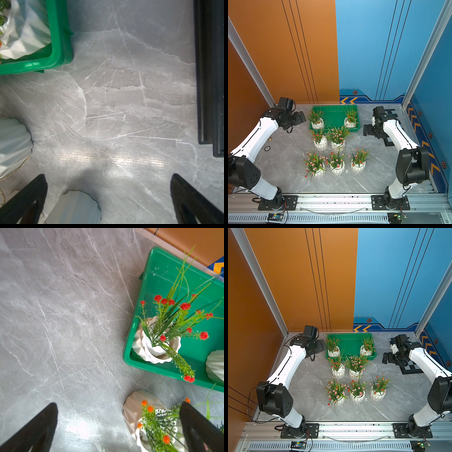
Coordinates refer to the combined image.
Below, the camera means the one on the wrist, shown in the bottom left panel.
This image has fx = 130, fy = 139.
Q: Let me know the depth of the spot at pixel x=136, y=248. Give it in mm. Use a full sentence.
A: Looking through the camera, the spot at pixel x=136, y=248 is about 324 mm away.
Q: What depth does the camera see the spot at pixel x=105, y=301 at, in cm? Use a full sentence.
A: The z-distance from the camera to the spot at pixel x=105, y=301 is 30.2 cm.
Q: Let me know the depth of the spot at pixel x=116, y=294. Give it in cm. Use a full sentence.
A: The spot at pixel x=116, y=294 is at a depth of 30.7 cm.
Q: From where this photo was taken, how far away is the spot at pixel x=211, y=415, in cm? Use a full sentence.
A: The estimated depth of the spot at pixel x=211, y=415 from the camera is 33.9 cm.
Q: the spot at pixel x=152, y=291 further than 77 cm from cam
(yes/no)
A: No
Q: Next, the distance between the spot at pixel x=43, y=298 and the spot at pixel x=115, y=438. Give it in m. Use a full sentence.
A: Going straight from the spot at pixel x=43, y=298 to the spot at pixel x=115, y=438 covers 0.332 m.
